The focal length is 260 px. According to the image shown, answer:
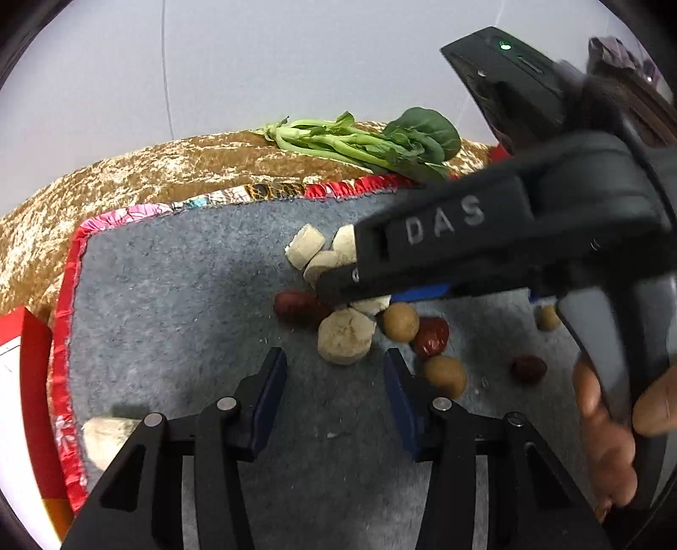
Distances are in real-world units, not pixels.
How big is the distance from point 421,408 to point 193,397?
9.2cm

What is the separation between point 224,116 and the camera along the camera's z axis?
0.207 meters

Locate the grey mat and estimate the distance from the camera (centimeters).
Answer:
(169, 304), 11.3 centimeters

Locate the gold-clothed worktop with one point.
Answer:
(126,177)

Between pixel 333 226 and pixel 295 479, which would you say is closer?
pixel 295 479

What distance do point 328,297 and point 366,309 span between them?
0.022 m

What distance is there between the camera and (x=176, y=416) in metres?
0.089

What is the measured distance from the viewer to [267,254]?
0.464 feet

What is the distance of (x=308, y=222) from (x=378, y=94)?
210 mm

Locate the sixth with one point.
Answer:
[105,440]

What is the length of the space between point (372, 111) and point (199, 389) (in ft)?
1.043

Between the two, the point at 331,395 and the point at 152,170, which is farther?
the point at 152,170

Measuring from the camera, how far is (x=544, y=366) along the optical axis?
131 mm

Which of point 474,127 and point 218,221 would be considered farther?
point 474,127

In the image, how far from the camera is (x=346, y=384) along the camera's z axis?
4.60 inches

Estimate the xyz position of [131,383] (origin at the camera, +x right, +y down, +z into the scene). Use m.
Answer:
(-0.095, 0.043, 0.088)

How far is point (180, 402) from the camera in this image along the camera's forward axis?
0.093 metres

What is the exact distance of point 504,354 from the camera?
142 millimetres

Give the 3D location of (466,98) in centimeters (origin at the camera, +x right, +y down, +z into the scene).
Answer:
(18.0, -26.7, 26.3)

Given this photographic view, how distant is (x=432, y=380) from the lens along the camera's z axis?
116mm
